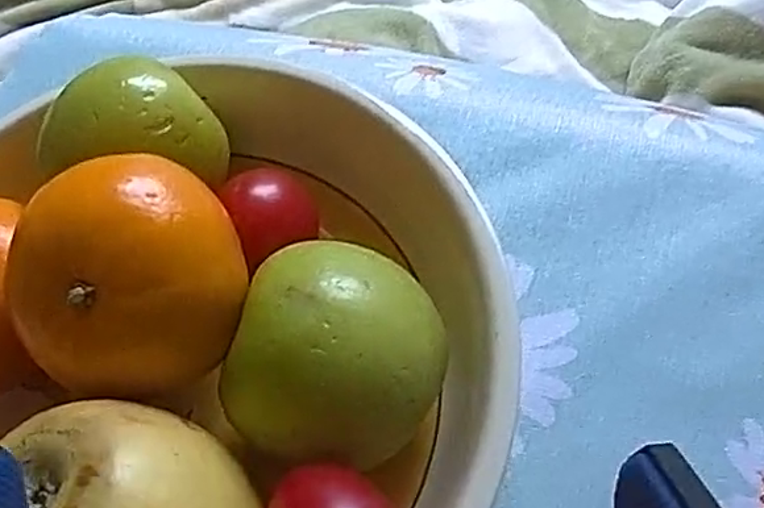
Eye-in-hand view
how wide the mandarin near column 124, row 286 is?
approximately 5.5 cm
